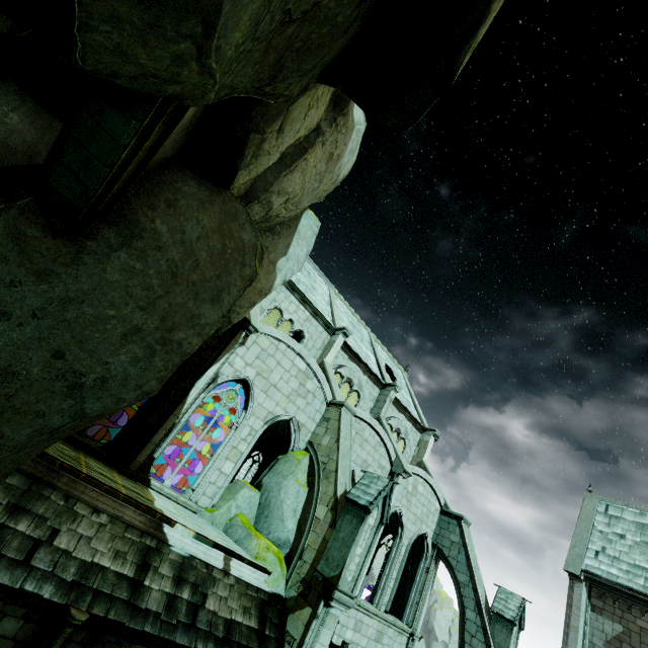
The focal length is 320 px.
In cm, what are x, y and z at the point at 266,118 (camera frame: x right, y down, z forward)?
(-76, -272, 430)

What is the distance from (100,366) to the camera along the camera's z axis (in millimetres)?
4777

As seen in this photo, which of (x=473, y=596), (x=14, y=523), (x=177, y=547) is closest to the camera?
(x=14, y=523)

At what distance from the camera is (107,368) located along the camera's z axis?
4.86m

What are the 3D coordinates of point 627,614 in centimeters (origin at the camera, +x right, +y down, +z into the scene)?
(1547, 1480, 1653)

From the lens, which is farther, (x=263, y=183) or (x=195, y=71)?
(x=263, y=183)

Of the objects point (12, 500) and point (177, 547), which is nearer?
point (12, 500)

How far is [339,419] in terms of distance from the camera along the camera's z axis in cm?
1427

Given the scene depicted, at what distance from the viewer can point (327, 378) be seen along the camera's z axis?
57.1ft

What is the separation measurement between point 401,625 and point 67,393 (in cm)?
2038

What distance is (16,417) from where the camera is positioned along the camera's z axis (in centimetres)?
436

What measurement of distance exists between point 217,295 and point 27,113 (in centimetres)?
334

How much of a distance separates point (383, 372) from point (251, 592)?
16642 millimetres

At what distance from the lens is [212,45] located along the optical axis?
215 centimetres

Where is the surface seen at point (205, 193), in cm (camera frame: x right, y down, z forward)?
(-193, -211, 525)

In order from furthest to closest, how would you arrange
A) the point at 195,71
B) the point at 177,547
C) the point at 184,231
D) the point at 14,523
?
the point at 177,547, the point at 14,523, the point at 184,231, the point at 195,71

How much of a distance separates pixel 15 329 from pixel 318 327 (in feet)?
53.8

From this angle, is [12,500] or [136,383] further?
[12,500]

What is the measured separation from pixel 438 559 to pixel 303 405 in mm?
13265

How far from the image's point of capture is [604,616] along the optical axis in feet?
55.6

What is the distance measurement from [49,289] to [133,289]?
94 centimetres

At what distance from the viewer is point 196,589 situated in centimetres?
822

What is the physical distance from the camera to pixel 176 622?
293 inches
